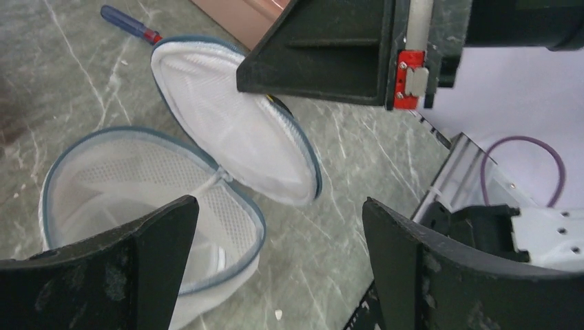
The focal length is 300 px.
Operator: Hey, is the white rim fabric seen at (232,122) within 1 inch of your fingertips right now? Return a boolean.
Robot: false
